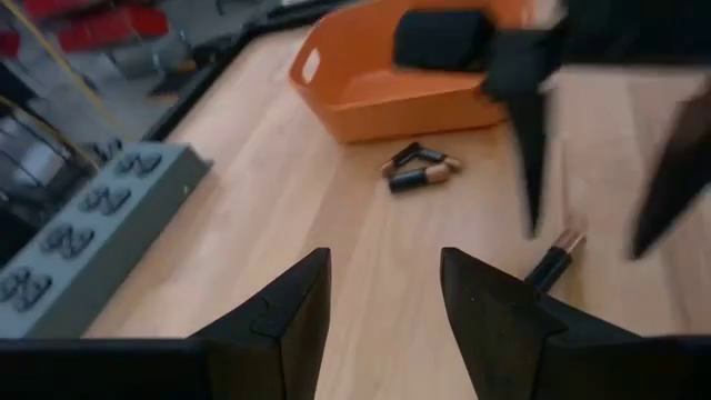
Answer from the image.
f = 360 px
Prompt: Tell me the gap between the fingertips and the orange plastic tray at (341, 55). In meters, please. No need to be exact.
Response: 0.33

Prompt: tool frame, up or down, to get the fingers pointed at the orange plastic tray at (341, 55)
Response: up

